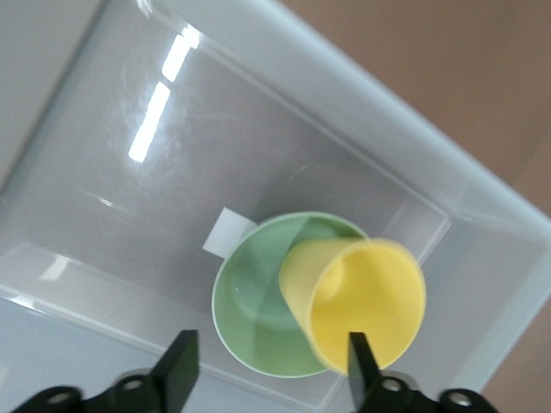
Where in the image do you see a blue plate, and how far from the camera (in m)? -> Blue plate not visible.
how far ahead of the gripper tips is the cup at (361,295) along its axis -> ~0.094 meters.
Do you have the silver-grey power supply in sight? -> No.
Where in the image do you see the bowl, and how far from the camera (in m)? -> (257,300), 0.282 meters
